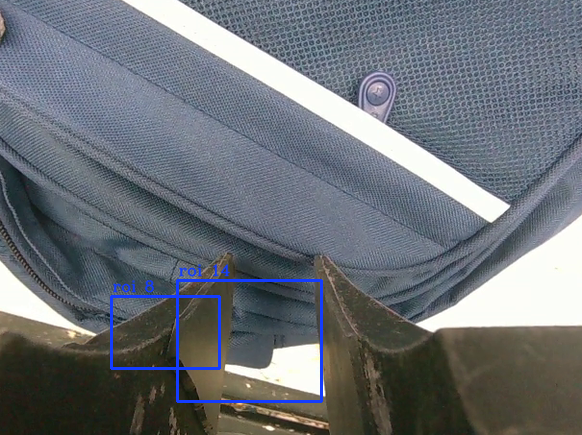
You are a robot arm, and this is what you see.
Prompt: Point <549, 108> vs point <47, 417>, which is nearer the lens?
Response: Point <47, 417>

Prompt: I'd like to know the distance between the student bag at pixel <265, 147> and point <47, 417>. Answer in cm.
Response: Roughly 10.6 cm

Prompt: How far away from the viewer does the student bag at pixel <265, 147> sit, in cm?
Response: Roughly 13.5 cm

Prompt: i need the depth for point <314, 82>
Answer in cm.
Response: Roughly 12.4 cm

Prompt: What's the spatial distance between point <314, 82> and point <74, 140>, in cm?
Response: Roughly 8.9 cm

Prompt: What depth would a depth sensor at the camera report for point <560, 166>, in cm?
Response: Roughly 12.9 cm

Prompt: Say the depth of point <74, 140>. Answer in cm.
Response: Roughly 13.6 cm

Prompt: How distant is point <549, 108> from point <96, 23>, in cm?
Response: Roughly 15.2 cm

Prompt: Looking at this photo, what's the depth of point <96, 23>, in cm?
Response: Roughly 12.2 cm

